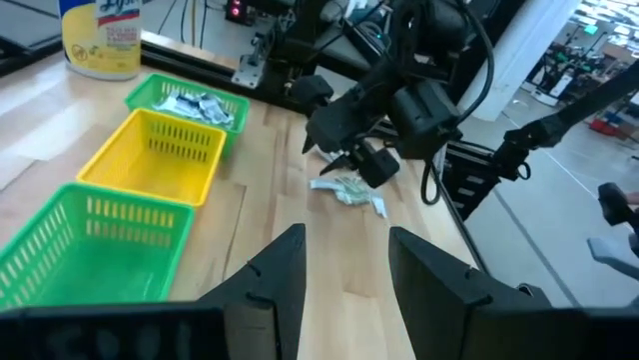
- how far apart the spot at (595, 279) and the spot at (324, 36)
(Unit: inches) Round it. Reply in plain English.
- The direct distance between the spot at (595, 279) and the spot at (324, 36) works out to 102 in.
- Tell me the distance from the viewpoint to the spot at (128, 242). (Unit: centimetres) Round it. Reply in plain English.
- Relative to the camera, the spot at (128, 242) sits at a depth of 32 cm.
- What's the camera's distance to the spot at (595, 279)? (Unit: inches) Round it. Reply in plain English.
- The spot at (595, 279) is at a depth of 85 in.
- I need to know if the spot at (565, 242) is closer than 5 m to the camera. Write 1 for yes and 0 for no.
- 1
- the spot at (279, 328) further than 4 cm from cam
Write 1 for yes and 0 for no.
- 1
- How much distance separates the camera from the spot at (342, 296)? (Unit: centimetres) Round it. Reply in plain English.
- The camera sees the spot at (342, 296) at a depth of 36 cm.
